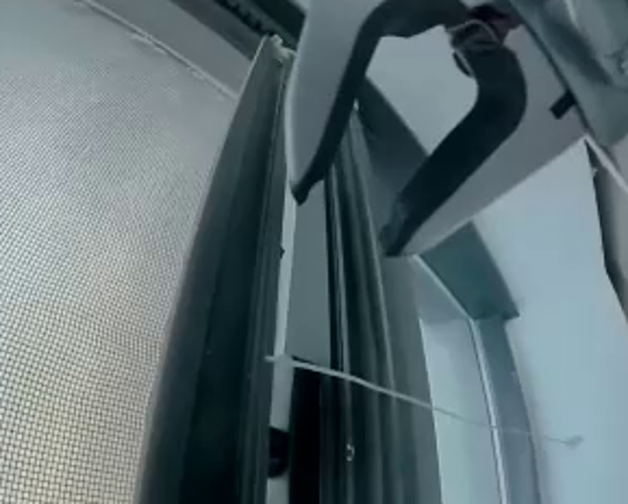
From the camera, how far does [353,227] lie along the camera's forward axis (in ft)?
0.86

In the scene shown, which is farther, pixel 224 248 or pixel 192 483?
pixel 224 248

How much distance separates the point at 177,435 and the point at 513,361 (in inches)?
33.77

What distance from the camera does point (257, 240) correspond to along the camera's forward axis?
0.13 metres

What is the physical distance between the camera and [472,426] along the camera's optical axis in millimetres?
609

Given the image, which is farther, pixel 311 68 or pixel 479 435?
pixel 479 435

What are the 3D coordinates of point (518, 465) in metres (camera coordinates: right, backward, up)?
(0.466, -0.554, -0.426)

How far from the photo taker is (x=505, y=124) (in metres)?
0.12

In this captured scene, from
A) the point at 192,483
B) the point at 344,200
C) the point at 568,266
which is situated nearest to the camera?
the point at 192,483

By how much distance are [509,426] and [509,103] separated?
2.498 ft

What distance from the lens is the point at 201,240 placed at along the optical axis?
0.12 metres

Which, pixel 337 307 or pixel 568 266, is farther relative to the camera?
pixel 568 266

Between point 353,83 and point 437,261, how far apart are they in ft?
2.08

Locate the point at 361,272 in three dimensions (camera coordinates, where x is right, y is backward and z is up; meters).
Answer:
(0.033, -0.231, -0.014)

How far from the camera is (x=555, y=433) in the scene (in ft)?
1.89

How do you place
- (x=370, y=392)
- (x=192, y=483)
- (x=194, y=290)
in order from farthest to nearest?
(x=370, y=392)
(x=194, y=290)
(x=192, y=483)

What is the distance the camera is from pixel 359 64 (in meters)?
0.11

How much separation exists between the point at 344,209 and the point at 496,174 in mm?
158

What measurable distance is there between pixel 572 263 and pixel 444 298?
0.33 m

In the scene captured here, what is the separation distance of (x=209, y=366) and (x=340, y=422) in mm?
92

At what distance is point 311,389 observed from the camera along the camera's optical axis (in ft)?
0.55

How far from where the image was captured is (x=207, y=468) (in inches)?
3.19

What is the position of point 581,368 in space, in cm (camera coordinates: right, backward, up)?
(62.7, -62.5, -21.8)
